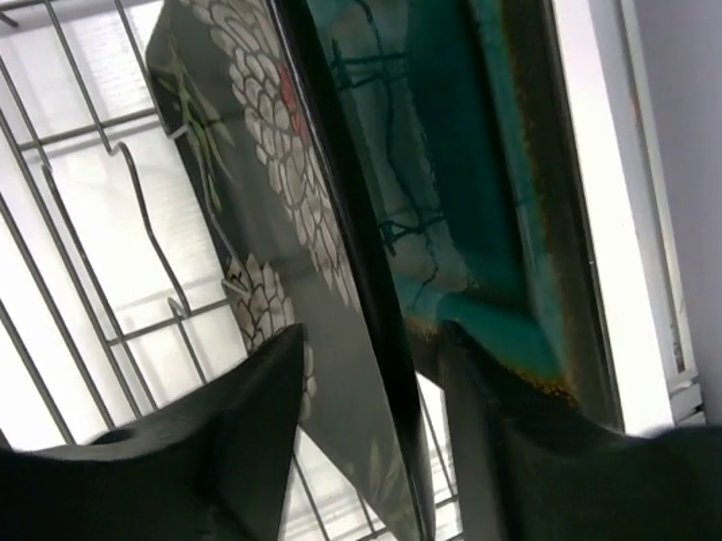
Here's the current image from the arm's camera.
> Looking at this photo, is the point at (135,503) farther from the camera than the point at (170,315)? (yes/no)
No.
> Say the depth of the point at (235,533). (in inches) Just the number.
3.4
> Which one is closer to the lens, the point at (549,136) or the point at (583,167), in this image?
point at (549,136)
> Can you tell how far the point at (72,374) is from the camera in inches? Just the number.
12.3
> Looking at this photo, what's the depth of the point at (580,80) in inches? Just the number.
14.2
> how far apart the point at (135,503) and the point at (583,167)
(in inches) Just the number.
14.9
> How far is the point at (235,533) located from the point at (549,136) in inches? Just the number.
4.3
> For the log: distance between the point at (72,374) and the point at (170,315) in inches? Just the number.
2.5
